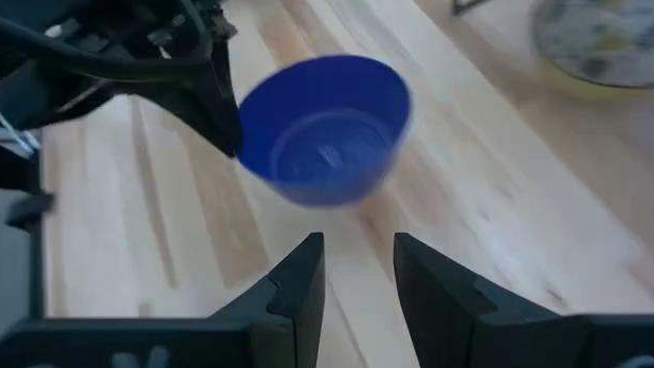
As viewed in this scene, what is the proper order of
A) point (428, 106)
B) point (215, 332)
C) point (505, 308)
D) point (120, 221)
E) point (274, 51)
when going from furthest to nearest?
point (274, 51) → point (120, 221) → point (428, 106) → point (505, 308) → point (215, 332)

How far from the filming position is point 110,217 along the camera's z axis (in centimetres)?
37.0

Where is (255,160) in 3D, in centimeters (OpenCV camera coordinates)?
(-4.9, -1.6, 23.7)

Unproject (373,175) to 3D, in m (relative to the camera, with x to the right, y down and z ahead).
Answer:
(0.028, -0.005, 0.208)

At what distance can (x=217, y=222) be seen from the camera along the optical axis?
0.336 metres

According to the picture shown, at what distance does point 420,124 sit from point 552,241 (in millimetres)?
148

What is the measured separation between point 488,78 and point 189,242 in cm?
33.1

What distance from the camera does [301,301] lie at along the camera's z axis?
6.4 cm

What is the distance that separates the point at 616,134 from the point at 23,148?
66.2 cm

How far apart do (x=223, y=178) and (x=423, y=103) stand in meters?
0.216

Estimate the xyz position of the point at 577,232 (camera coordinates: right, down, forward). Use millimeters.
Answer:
(191, 37, 260)

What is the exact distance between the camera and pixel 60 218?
386 mm

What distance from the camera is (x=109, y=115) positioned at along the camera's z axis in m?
0.439

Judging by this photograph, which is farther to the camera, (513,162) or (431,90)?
(431,90)

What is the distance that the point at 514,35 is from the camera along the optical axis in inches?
13.61

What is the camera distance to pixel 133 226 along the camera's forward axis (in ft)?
1.176

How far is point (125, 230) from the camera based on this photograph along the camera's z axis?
1.178 feet

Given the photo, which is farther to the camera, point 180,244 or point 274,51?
point 274,51

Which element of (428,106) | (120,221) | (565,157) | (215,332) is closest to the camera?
(215,332)

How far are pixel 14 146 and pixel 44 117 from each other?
36.9 centimetres

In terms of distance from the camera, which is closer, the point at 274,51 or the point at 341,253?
the point at 341,253

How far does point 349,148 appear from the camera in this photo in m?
0.249

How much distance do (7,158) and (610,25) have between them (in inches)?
27.34
